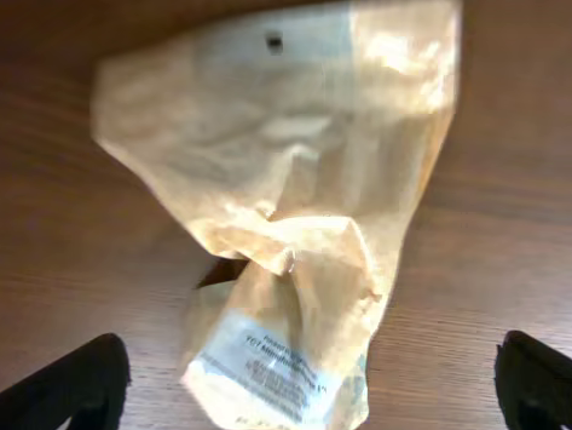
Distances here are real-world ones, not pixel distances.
[INFO] the spot at (139, 170) ↔ the spot at (489, 86) distance: 16.1 cm
[INFO] the spot at (310, 231) ↔ the spot at (300, 87) distance: 6.3 cm
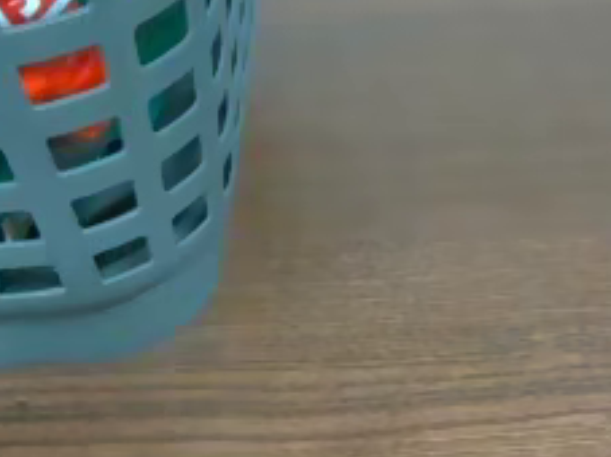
[INFO] the spot at (243, 356) ↔ the spot at (496, 418) distance: 9.0 cm
[INFO] the spot at (316, 272) ↔ the spot at (580, 455) distance: 12.0 cm
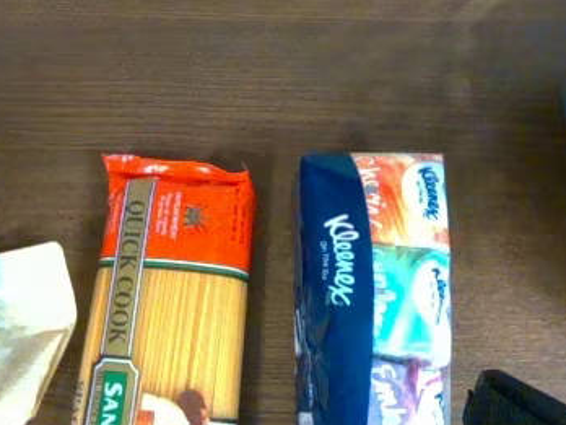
[INFO] the spot at (181, 337) ↔ the spot at (387, 188) distance: 12.8 cm
[INFO] the spot at (378, 331) ↔ the spot at (257, 36) distance: 23.4 cm
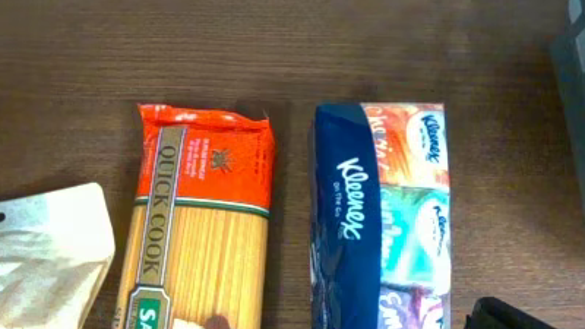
[INFO] the spot at (183, 201) ↔ the spot at (94, 47) distance: 16.4 cm
[INFO] the spot at (440, 3) ↔ the spot at (65, 182) distance: 31.1 cm
